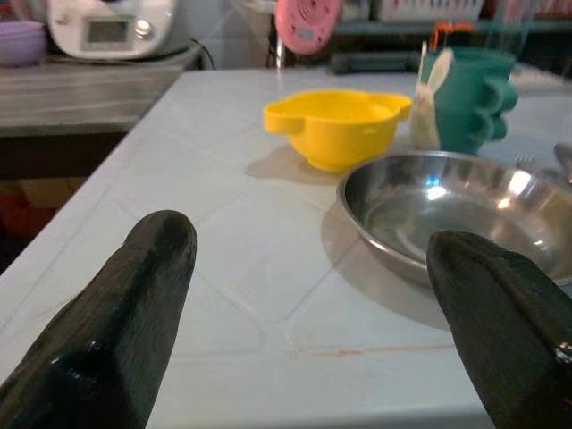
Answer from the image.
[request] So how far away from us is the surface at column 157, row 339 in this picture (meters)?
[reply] around 0.073 meters
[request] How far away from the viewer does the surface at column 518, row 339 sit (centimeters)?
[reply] around 6.5 centimeters
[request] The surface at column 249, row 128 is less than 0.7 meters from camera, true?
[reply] yes
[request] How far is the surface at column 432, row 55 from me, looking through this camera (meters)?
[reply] around 0.333 meters
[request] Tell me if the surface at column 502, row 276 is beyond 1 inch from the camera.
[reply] yes
